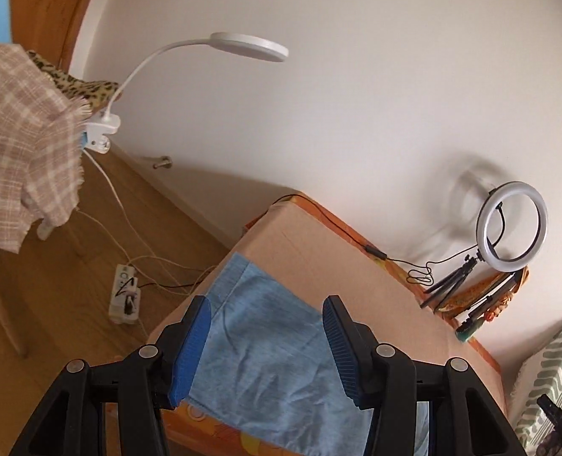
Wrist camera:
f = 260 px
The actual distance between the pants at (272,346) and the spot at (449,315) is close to 73 cm.
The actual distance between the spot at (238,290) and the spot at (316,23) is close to 65 cm.
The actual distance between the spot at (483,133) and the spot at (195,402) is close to 81 cm.
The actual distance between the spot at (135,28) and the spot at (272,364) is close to 107 cm.
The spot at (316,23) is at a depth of 52 cm.
